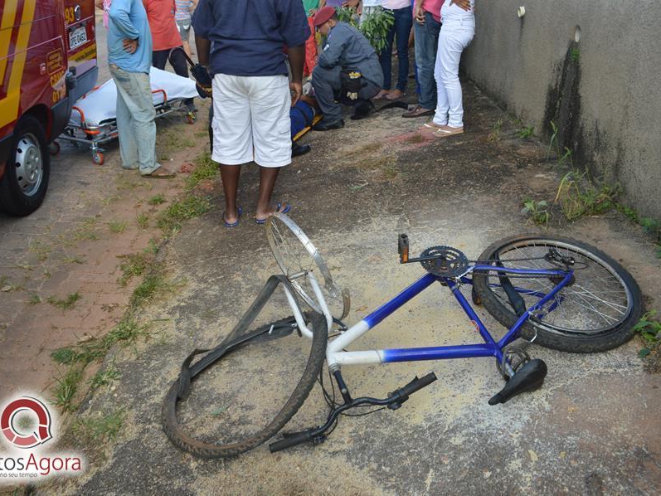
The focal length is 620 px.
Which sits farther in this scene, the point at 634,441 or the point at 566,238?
the point at 566,238

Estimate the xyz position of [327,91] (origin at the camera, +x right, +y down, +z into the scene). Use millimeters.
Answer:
(-36, -1707, 6793)

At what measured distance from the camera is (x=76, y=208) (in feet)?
17.9

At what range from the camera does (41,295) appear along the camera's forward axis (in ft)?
13.7

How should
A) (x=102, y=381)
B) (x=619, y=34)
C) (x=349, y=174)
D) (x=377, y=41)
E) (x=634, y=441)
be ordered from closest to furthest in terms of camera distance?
(x=634, y=441)
(x=102, y=381)
(x=619, y=34)
(x=349, y=174)
(x=377, y=41)

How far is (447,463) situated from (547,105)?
12.1 feet

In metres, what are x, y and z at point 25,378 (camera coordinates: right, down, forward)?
(-1.70, 0.73, 3.46)

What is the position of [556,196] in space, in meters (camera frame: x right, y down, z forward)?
(1.61, -0.36, 4.44)

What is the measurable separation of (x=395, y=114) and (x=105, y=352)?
448cm

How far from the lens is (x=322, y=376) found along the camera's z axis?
9.84 feet

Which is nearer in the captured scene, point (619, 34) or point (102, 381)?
point (102, 381)

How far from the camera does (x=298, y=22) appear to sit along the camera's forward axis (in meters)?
4.32

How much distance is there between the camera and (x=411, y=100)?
24.5 ft

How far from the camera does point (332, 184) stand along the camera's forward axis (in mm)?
5363

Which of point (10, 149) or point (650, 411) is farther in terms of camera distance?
point (10, 149)

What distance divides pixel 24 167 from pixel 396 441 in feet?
12.9

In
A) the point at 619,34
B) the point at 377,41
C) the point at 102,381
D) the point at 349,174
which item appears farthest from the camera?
the point at 377,41

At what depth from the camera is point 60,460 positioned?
289 centimetres

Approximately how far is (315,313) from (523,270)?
1.03m

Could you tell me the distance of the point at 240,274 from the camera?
13.6 feet

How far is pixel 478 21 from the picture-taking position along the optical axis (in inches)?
283

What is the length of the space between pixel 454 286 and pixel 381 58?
5391 mm

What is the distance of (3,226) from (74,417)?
258 cm
